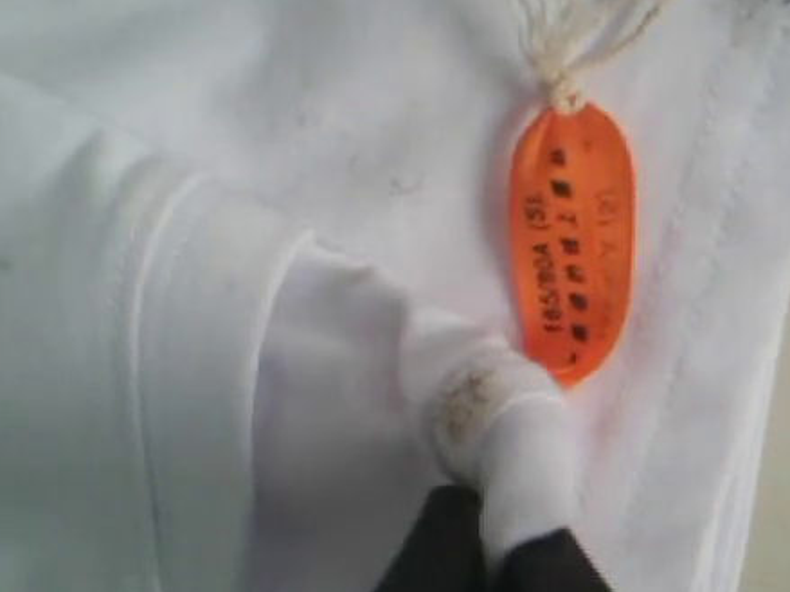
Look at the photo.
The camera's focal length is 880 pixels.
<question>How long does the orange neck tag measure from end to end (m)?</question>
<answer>close to 0.045 m</answer>
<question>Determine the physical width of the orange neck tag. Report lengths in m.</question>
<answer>Maybe 0.019 m.</answer>
